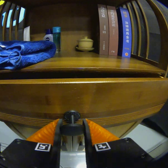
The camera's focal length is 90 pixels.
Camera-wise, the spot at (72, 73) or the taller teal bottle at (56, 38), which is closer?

The spot at (72, 73)

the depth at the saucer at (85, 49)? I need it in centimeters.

Around 37.4 centimeters

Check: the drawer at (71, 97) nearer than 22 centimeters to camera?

Yes

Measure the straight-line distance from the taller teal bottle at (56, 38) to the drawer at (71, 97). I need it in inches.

Around 14.0 inches

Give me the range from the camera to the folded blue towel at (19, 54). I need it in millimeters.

Around 124 millimeters

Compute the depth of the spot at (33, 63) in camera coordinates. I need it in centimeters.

Around 17.0 centimeters

